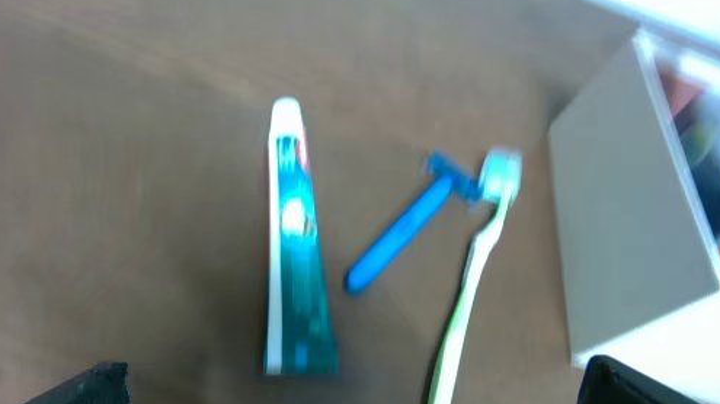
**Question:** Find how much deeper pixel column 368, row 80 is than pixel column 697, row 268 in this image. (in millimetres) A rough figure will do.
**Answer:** Roughly 141 mm.

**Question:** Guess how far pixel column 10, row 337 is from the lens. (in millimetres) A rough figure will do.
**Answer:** 176 mm.

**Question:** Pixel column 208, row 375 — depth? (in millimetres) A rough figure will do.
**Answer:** Close to 192 mm.

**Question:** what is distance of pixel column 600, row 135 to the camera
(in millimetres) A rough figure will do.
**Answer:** It's roughly 292 mm from the lens.

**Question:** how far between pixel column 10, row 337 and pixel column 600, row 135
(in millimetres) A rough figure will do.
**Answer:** Approximately 319 mm.

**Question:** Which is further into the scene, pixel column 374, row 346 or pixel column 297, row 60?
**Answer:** The more distant is pixel column 297, row 60.

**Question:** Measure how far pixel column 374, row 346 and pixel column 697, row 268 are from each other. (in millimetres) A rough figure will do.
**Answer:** I get 141 mm.

